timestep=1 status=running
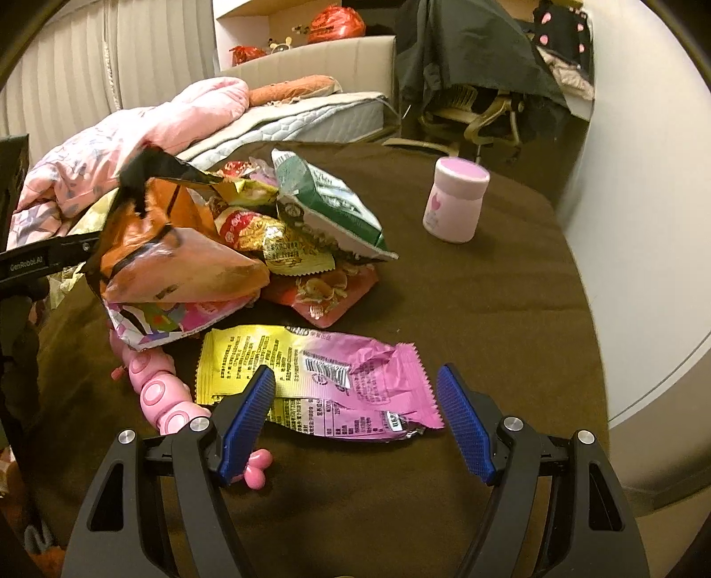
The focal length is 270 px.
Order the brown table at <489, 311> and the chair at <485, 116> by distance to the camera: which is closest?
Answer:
The brown table.
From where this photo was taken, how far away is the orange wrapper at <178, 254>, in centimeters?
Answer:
11.3 centimeters.
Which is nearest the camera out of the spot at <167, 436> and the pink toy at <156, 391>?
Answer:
The spot at <167, 436>.
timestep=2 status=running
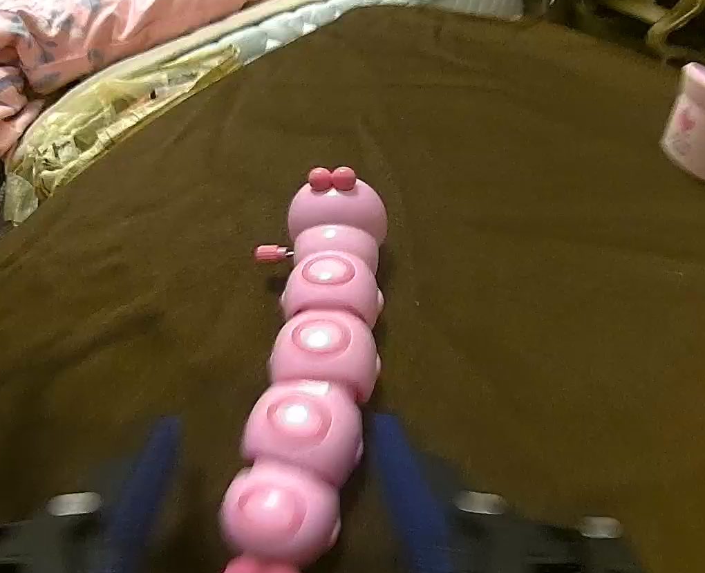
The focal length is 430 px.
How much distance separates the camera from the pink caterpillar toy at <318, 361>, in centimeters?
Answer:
11.5 centimeters.
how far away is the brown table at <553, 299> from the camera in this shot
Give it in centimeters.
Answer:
16.0 centimeters.
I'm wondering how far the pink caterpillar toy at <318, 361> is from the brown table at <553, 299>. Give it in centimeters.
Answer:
10.2 centimeters.
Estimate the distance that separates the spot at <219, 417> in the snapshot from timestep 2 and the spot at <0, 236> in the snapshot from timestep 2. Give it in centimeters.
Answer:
43.5 centimeters.
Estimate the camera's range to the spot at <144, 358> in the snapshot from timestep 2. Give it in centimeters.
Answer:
15.0 centimeters.
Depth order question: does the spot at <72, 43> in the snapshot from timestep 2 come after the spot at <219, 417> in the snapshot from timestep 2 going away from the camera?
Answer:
Yep.
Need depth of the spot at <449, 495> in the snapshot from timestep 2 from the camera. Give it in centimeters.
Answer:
8.0 centimeters.
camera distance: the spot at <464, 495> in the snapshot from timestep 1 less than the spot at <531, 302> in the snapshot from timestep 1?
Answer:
Yep.
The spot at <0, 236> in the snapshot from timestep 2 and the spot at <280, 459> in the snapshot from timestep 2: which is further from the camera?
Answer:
The spot at <0, 236> in the snapshot from timestep 2.
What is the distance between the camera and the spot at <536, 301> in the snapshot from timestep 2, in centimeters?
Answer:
16.0 centimeters.
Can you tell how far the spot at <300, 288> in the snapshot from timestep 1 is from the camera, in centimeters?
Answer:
17.3 centimeters.
